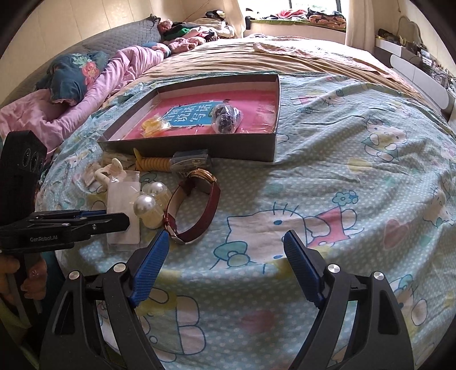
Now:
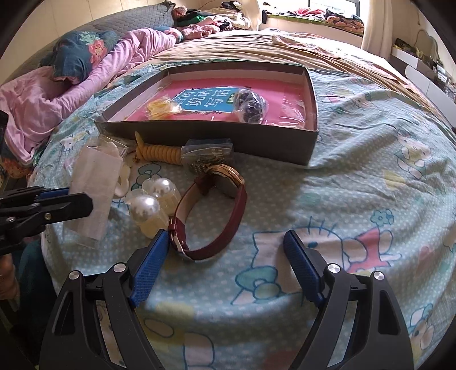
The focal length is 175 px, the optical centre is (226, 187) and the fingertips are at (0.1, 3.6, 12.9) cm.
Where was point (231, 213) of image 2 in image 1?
[206, 205]
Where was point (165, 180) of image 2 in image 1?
[159, 183]
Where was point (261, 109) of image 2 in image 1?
[232, 120]
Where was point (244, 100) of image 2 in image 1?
[219, 114]
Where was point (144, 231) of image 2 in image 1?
[144, 222]
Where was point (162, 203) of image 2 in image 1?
[157, 201]
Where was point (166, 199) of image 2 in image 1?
[160, 197]
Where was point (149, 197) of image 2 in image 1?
[147, 196]
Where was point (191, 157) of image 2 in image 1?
[177, 167]
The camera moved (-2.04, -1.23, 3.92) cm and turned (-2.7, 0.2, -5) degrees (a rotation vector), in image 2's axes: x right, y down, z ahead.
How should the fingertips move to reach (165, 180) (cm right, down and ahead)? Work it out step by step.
In image 1: (159, 183)
Lens distortion: small
With the camera's turn undone = (159, 183) rotated by (2.7, -0.2, 5) degrees = (159, 169)
Disparity in y = 169 - 180 = -11 px
Pixels from centre = 169 - 187 = -18 px
Depth = (focal length · move down - pixels from centre · move ahead) / disparity = (175 · (-1.23) - (-18) · 3.92) / (-11) = (-215.25 - (-70.56)) / (-11) = -144.69 / (-11) = 13.2 cm
Right of the camera = (x - centre x) · depth / focal length = (165 - 226) · 13.2 / 175 = -4.6 cm
Down from the camera = (y - centre y) · depth / focal length = (180 - 187) · 13.2 / 175 = -0.5 cm
Offset = (right, down, depth) - fingertips = (-4.6, -0.5, 13.2) - (0.1, 3.6, 12.9) = (-4.7, -4.1, 0.3) cm
Would the fingertips close on that exact spot? no
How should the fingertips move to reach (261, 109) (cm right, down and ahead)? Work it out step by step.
In image 1: (232, 120)
Lens distortion: too large to triangulate
Depth ≈ 16.2 cm
Right of the camera ≈ 3.5 cm
Down from the camera ≈ -7.9 cm
Offset = (right, down, depth) - fingertips = (3.5, -7.9, 16.2) - (0.1, 3.6, 12.9) = (3.4, -11.5, 3.3) cm
Would the fingertips close on that exact spot? no
